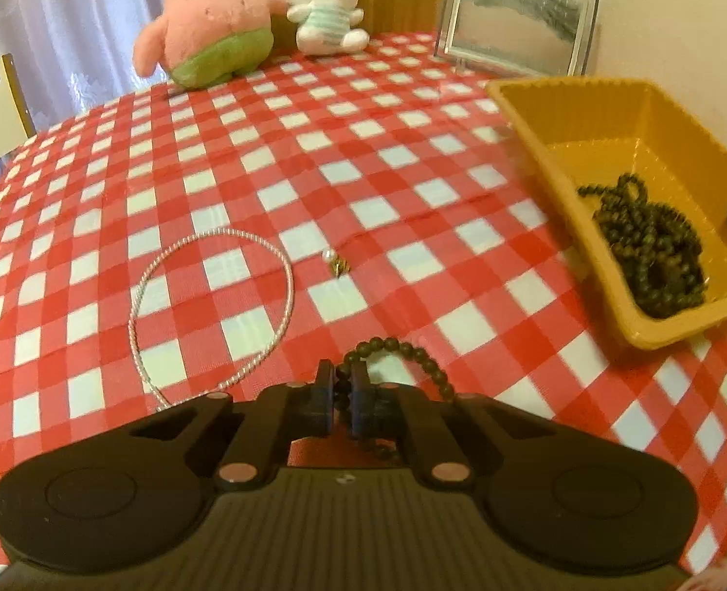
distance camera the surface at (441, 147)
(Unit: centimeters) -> 30.4 cm
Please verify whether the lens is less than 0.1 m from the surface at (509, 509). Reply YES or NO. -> YES
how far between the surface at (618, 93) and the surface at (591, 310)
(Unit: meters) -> 0.252 m
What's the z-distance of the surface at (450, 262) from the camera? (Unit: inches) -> 8.8 in
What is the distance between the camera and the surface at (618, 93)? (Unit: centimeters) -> 26.1 cm
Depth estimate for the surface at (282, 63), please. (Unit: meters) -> 0.438 m
